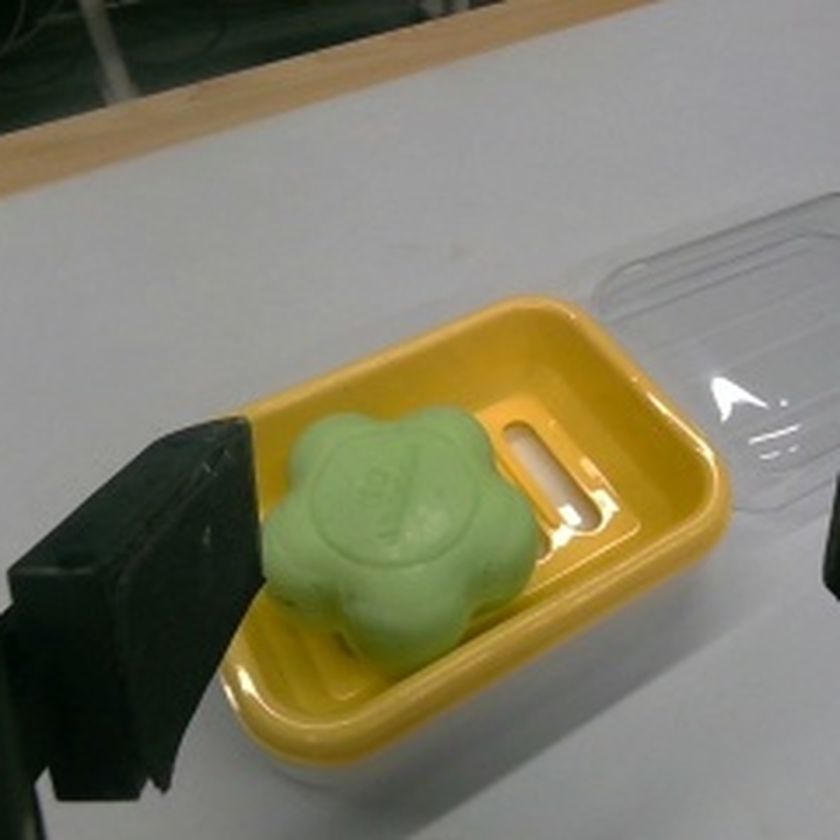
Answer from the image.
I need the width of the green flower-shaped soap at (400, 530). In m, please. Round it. 0.06 m wide.
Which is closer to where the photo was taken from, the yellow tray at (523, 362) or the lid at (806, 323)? It's the yellow tray.
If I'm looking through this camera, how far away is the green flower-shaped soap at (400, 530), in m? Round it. Looks like 0.17 m.
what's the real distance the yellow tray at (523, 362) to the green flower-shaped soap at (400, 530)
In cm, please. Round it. I get 8 cm.
